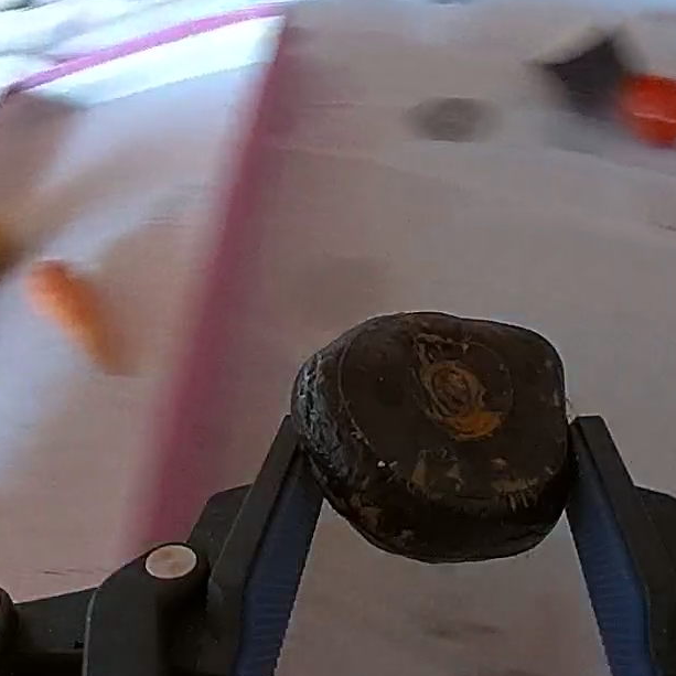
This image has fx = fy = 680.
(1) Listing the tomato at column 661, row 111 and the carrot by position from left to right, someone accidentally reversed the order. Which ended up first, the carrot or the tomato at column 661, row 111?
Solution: The tomato.
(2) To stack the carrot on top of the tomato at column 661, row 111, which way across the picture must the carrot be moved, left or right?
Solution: Right.
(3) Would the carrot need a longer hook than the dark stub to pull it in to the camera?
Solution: Yes.
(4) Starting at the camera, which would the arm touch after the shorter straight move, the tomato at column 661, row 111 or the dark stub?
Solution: The dark stub.
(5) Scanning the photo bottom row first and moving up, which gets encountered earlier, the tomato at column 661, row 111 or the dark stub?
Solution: The dark stub.
